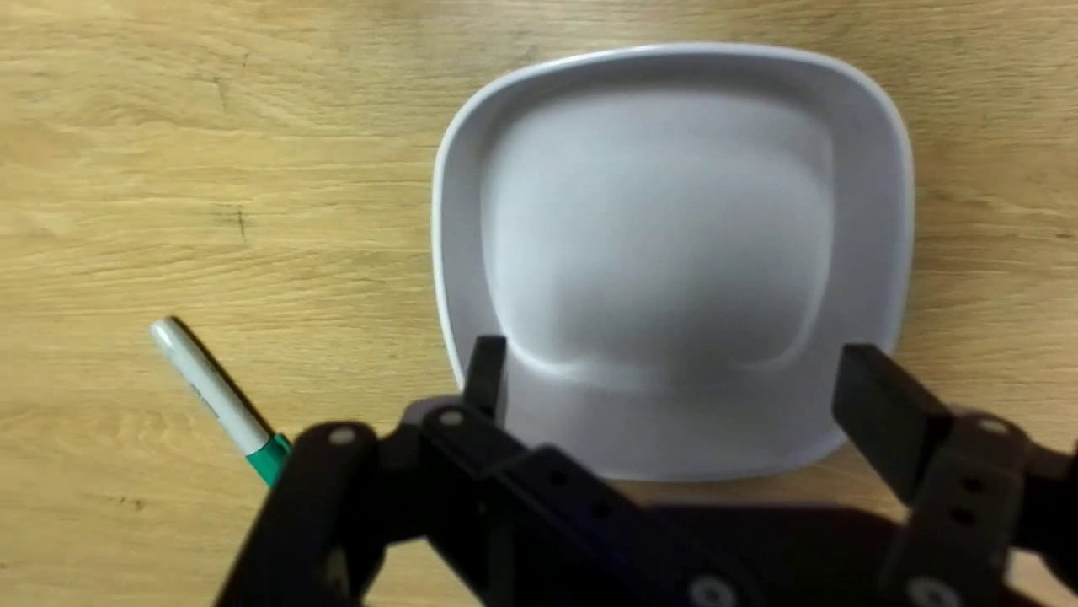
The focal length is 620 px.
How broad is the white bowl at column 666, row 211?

Just about 17.6 centimeters.

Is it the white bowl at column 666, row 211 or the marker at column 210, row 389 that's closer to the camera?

The white bowl is nearer the lens.

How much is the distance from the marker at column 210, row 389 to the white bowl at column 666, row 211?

The distance is about 26.0 centimeters.

